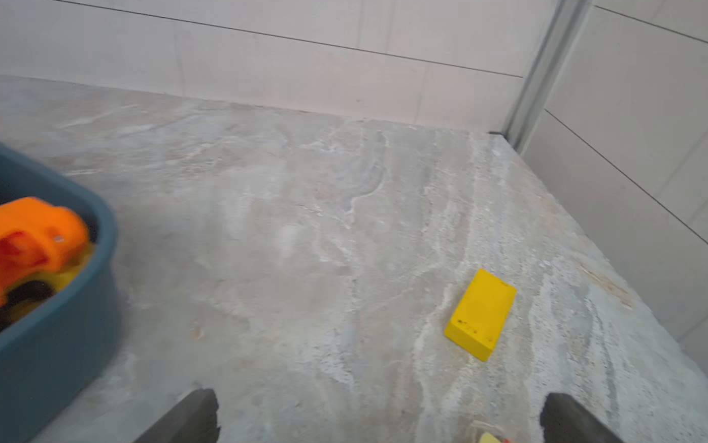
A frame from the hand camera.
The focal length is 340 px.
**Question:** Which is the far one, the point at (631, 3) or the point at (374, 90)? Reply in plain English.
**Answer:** The point at (374, 90), by depth.

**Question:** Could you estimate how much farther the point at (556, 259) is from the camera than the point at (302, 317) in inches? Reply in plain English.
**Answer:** Roughly 3.0in.

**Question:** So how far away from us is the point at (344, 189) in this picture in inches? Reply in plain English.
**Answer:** The depth is 13.2in.

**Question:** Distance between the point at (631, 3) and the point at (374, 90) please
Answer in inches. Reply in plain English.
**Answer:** Roughly 11.7in in a straight line.

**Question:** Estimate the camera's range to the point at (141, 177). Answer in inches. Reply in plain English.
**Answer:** Somewhere near 12.1in.

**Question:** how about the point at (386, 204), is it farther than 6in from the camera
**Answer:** yep

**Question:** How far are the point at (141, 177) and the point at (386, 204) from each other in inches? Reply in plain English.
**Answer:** Roughly 8.5in in a straight line.

